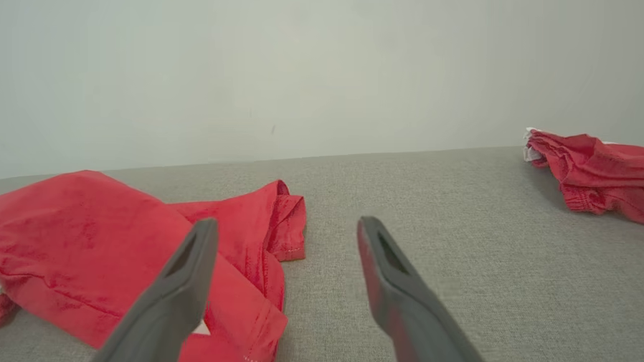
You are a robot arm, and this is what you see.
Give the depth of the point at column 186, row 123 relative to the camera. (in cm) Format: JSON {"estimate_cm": 66.5}
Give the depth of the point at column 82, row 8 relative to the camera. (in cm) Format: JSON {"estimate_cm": 59.7}
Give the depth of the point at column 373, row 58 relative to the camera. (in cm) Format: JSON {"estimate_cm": 60.4}
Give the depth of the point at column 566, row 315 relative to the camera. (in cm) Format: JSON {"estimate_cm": 22.4}
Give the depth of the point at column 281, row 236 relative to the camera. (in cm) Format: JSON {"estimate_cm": 30.0}
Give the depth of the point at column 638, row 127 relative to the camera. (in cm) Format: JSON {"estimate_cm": 61.7}
